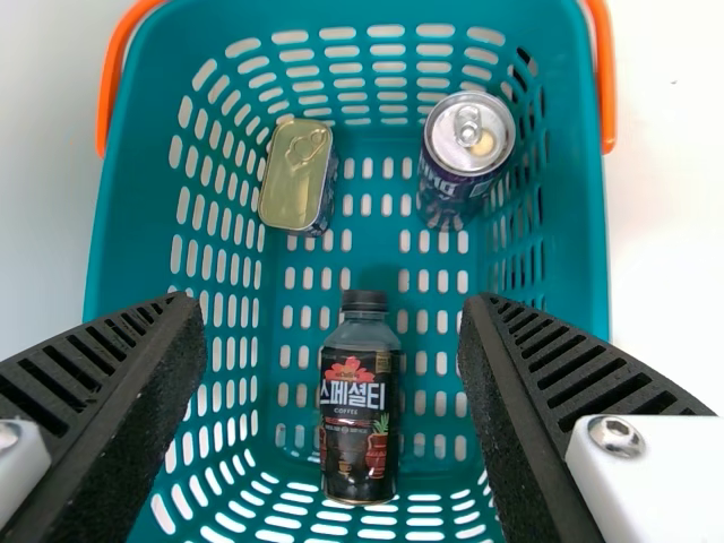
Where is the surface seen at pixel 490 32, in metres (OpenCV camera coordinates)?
(0.084, -0.152, 0.286)

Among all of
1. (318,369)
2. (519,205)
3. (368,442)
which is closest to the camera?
(519,205)

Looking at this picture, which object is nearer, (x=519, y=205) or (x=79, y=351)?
(x=79, y=351)

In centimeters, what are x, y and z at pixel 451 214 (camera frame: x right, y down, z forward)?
(7.1, -4.0, 35.0)

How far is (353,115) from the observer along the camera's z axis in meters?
0.401

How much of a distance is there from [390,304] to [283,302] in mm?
103

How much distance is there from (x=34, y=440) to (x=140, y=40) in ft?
0.848

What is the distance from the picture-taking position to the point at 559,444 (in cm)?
7.0

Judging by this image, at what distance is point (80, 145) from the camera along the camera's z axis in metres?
0.396

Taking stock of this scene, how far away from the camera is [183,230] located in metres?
0.299

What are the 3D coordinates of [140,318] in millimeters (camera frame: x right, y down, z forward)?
(-52, 13, 104)

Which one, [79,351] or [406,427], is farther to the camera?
[406,427]

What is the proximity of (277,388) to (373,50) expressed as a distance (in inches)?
11.88

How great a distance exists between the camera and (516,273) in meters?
0.305

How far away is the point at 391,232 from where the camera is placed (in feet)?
1.377

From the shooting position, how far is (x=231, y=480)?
0.343 meters

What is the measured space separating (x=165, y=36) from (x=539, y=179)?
24.3cm

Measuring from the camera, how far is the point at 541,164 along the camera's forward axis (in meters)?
0.263

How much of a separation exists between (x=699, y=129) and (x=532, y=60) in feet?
0.359

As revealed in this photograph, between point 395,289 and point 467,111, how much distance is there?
0.616 feet

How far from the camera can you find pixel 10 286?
39.0 cm

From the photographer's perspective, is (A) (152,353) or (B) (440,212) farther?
(B) (440,212)

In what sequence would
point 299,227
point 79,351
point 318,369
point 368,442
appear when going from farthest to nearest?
1. point 318,369
2. point 299,227
3. point 368,442
4. point 79,351
